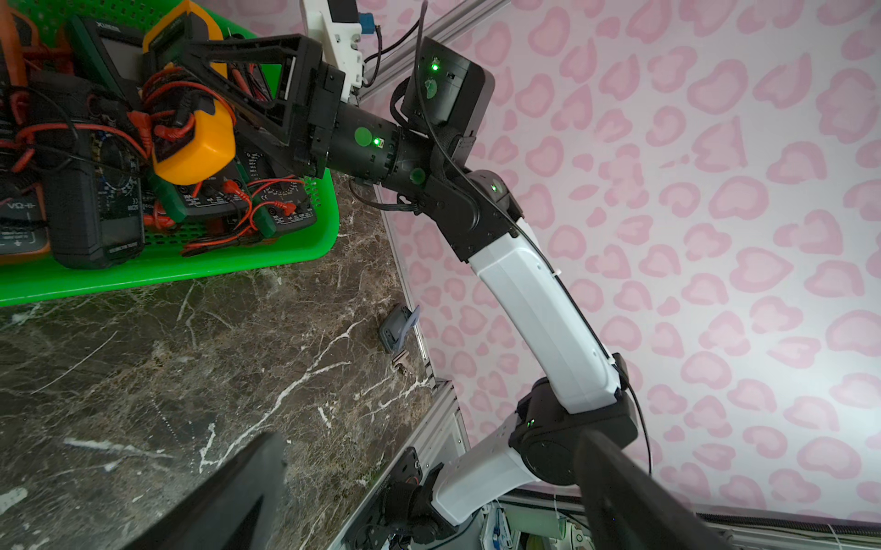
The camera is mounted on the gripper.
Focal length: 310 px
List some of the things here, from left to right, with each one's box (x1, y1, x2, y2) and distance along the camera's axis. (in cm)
black multimeter: [28, 71, 144, 269], 20.6 cm
green multimeter: [59, 16, 145, 110], 26.1 cm
small dark gray device: [379, 304, 421, 354], 63.5 cm

